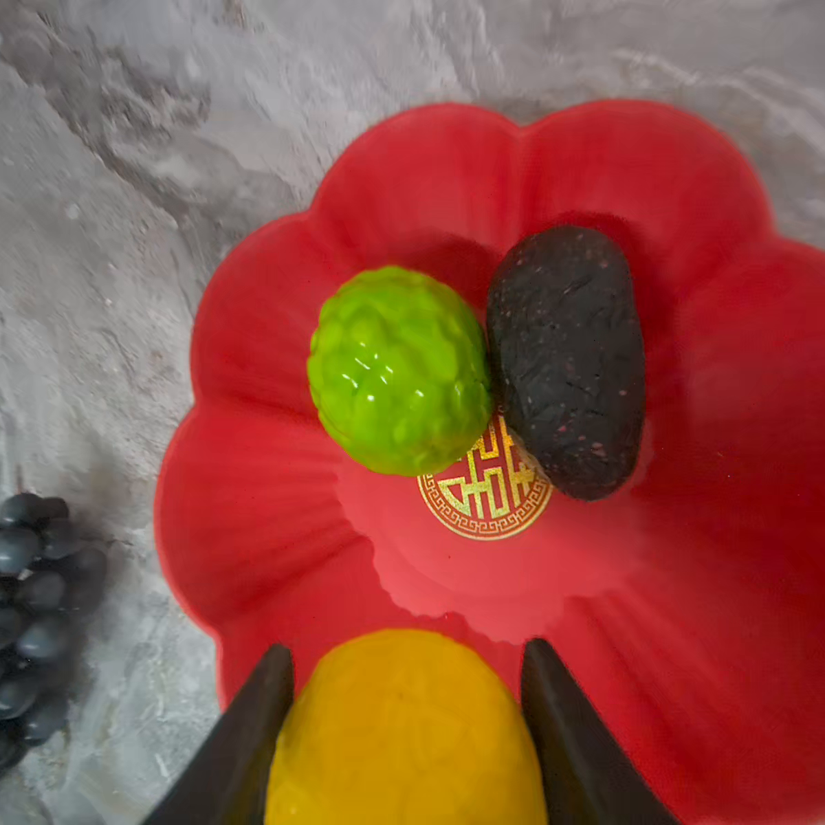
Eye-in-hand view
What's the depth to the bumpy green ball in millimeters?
146 millimetres.

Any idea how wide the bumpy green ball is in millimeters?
61 millimetres.

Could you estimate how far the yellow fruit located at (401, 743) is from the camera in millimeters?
71 millimetres.

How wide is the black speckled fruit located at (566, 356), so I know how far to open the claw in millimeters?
48 millimetres.

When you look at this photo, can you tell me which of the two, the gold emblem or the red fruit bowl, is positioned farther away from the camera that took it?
The gold emblem.

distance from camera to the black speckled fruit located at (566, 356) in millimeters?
148 millimetres.

